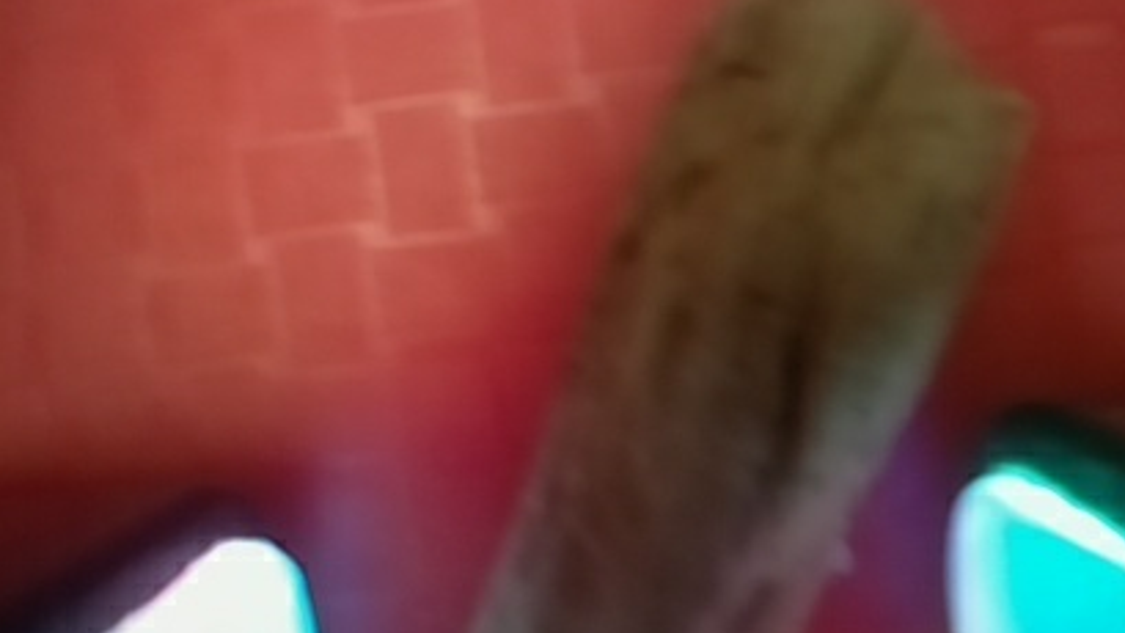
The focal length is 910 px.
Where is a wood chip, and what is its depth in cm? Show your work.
Position in the image: (741, 433)
Opposite edges: (566, 384), (865, 496)
Apparent span = √((865 - 566)² + (496 - 384)²) = 319 px
Real span ≈ 2.4 cm
Distance from the camera = focal length × real span / apparent span = 910 × 2.4 / 319 = 6.8 cm
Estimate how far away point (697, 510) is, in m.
0.065
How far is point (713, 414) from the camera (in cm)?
6.5
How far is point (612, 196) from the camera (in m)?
0.067
